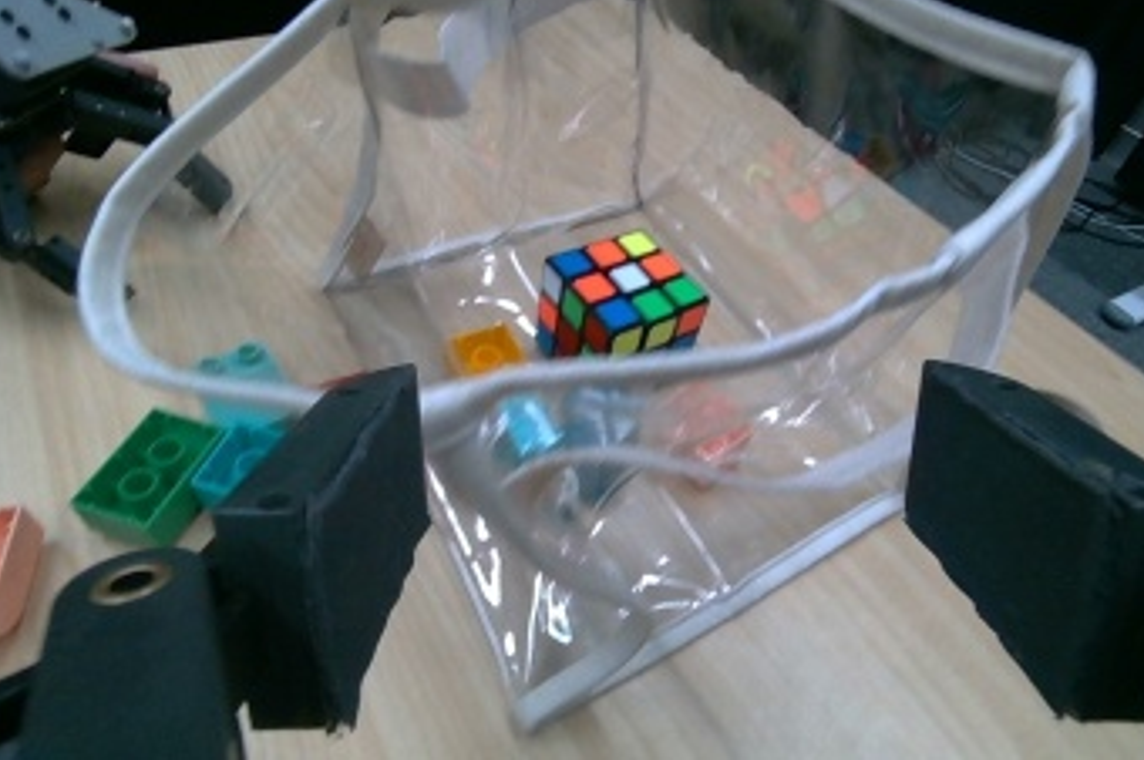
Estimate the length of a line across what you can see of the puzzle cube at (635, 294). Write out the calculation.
True size ≈ 7.6 cm
Endpoints: (540, 294), (704, 294)
Size in pixels = 704 − 540 = 164 px
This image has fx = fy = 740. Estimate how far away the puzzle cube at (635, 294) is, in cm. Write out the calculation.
Depth = focal length × true size / size in pixels = 740 × 7.6 / 164 = 34.3 cm
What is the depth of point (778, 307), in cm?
41.7
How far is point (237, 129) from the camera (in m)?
0.47
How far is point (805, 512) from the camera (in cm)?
32.8
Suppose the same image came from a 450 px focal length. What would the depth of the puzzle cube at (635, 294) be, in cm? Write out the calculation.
Depth = focal length × true size / size in pixels = 450 × 7.6 / 164 = 20.9 cm
